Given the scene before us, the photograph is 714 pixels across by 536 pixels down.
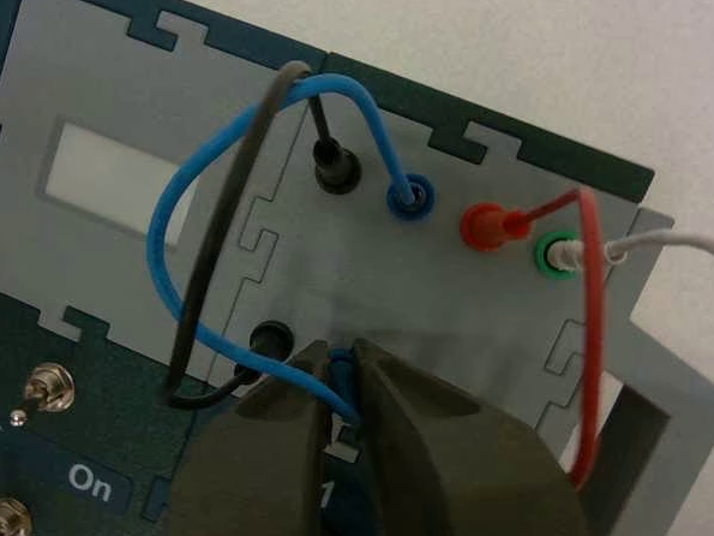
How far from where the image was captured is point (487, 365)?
157 millimetres

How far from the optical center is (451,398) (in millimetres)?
98

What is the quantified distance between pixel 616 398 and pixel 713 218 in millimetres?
106

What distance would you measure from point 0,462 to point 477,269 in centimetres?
17.7

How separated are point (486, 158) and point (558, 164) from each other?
0.066 feet

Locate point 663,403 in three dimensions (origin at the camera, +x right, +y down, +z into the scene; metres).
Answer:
(0.089, 0.040, 0.156)

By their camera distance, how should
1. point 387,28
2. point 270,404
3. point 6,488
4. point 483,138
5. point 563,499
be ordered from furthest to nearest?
point 387,28 > point 6,488 > point 483,138 > point 270,404 > point 563,499

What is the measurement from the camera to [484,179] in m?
0.152

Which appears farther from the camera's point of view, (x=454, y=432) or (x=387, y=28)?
(x=387, y=28)

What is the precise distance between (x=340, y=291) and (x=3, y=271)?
115 mm

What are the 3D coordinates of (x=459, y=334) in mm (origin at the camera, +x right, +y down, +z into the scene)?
(30, 20, 157)

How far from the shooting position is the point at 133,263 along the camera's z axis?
0.161 m

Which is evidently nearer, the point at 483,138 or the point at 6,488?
the point at 483,138

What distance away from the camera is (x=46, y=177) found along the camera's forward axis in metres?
0.159

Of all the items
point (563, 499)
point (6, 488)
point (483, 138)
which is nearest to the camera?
point (563, 499)

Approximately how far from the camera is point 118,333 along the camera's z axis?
16.3 cm

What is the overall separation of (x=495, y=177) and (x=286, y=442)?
0.339ft

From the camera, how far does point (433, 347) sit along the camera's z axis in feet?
0.517

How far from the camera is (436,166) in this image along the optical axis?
0.152m

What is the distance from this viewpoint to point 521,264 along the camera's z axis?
0.154 m

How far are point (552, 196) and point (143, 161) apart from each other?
0.125 metres

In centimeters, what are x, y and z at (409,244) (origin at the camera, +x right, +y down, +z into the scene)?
(1.5, -0.7, 15.5)

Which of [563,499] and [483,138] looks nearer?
[563,499]
